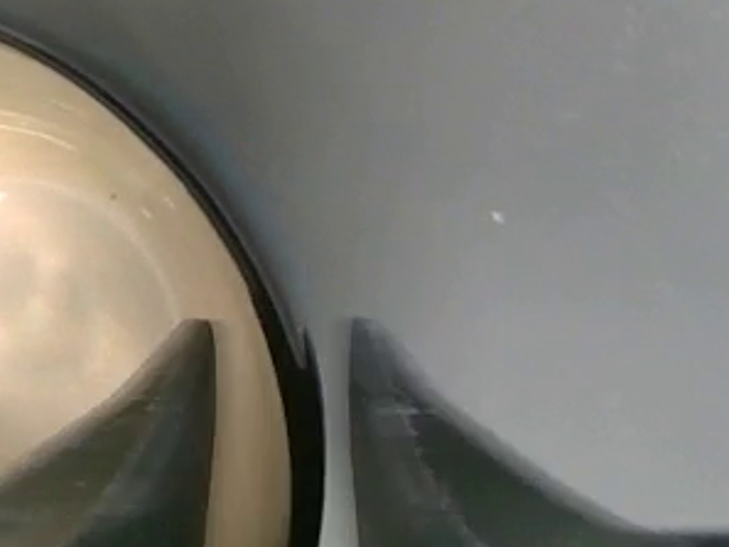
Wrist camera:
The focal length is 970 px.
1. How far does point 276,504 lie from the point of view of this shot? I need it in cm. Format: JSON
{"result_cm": 12.6}
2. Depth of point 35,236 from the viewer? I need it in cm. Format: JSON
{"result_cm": 17.0}
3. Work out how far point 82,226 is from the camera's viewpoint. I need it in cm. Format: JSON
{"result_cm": 16.9}
